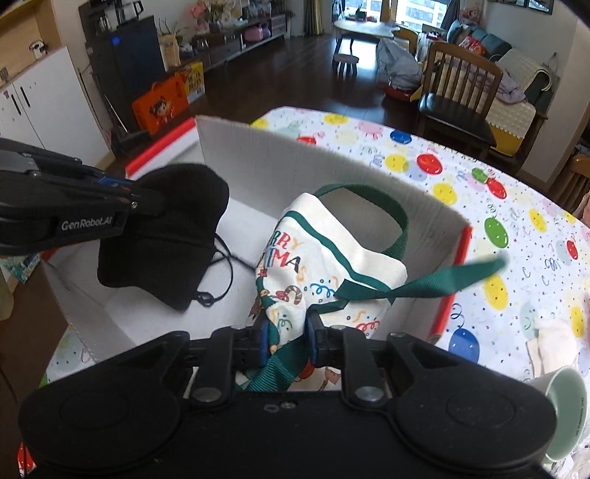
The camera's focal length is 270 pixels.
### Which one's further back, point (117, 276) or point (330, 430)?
point (117, 276)

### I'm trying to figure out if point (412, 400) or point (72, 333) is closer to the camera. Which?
point (412, 400)

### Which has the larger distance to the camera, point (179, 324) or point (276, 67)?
point (276, 67)

